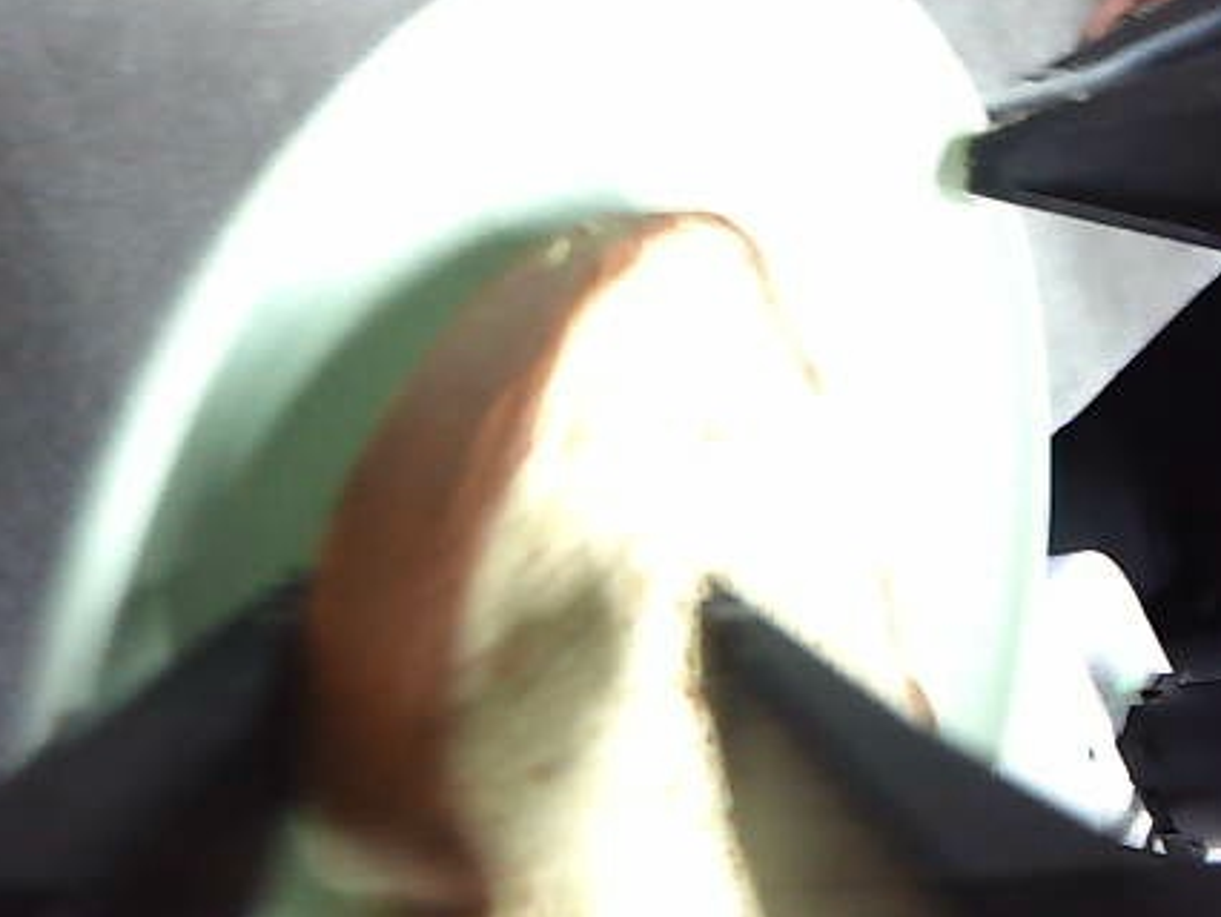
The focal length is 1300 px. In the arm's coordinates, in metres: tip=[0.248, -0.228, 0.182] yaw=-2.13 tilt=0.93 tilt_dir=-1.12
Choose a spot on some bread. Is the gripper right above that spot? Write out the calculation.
Bread: pixel (626, 494)
Spot straight below the gripper: (501, 613)
Offset right in the image ≈ 0.004 m
Offset up in the image ≈ 0.010 m
Image right, in the arm's axes = (cos(yaw), sin(yaw)) = (cos(-2.13), sin(-2.13)) = (-0.531, -0.848)
Image up, in the arm's axes = (-sin(yaw), cos(yaw)) = (0.848, -0.531)
Move = offset right * image right + offset up * image up = 0.004 * (-0.531, -0.848) + 0.010 * (0.848, -0.531) = (0.006, -0.009) m
New position = tip + move = (0.248, -0.228) + (0.006, -0.009) = (0.254, -0.237) m
Length of the move = sqrt(0.006^2 + (-0.009)^2) = 0.011 m
Lined up (within 0.02 m)? 0.011 < 0.02, so yes
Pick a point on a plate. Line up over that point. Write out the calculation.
Plate: pixel (712, 64)
Spot straight below the gripper: (501, 613)
Offset right in the image ≈ 0.031 m
Offset up in the image ≈ 0.076 m
Image right, in the arm's axes = (cos(yaw), sin(yaw)) = (cos(-2.13), sin(-2.13)) = (-0.531, -0.848)
Image up, in the arm's axes = (-sin(yaw), cos(yaw)) = (0.848, -0.531)
Move = offset right * image right + offset up * image up = 0.031 * (-0.531, -0.848) + 0.076 * (0.848, -0.531) = (0.048, -0.067) m
New position = tip + move = (0.248, -0.228) + (0.048, -0.067) = (0.296, -0.295) m
Length of the move = sqrt(0.048^2 + (-0.067)^2) = 0.082 m
Lined up to begin with (within 0.02 m)? 0.082 >= 0.02, so no
